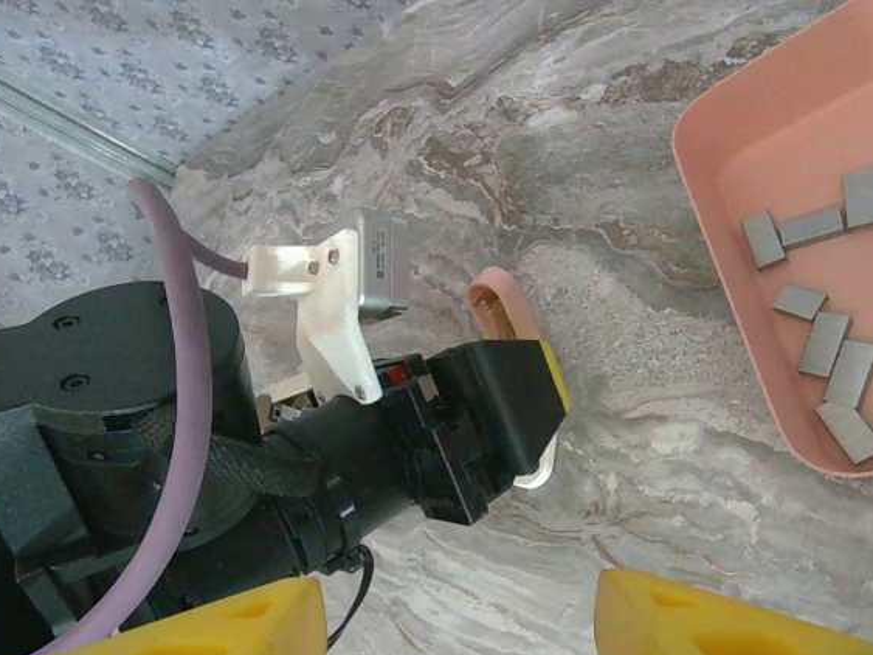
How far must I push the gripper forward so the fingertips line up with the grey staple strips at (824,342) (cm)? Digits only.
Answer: 15.7
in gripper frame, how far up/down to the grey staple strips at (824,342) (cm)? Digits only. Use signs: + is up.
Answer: -2.1
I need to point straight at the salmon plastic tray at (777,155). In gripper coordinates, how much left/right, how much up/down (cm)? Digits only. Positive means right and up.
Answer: 15.4, 4.4
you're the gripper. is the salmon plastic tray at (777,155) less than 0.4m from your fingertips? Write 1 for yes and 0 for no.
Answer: 1
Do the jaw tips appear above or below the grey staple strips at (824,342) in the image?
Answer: below
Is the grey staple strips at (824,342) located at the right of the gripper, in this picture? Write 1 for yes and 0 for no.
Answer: 1
